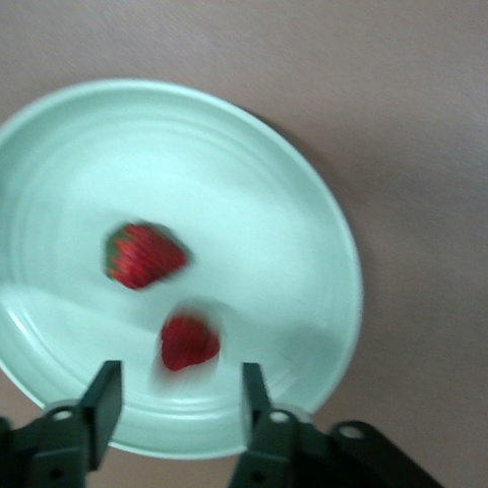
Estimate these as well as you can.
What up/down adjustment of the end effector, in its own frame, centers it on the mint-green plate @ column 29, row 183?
0.091 m up
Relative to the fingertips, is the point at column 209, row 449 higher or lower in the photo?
Lower
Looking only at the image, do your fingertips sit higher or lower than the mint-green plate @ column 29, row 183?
Lower
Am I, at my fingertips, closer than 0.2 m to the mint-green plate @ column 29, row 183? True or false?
True
